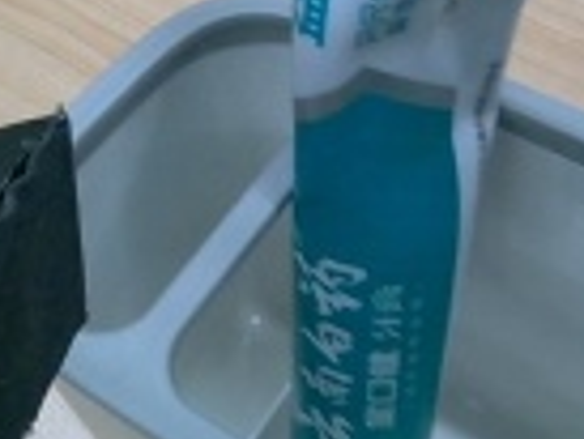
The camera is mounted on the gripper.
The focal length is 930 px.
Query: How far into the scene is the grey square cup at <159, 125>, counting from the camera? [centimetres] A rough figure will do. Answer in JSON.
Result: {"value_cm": 17}
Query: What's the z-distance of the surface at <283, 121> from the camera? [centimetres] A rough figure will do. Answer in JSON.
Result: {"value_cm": 18}
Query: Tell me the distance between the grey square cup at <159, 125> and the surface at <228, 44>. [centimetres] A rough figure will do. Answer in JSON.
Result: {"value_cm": 2}
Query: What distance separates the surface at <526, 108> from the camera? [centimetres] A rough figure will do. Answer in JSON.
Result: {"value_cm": 15}
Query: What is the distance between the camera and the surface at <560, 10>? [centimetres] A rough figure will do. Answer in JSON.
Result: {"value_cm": 31}
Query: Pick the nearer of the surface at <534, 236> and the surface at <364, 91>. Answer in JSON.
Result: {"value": "surface at <364, 91>"}
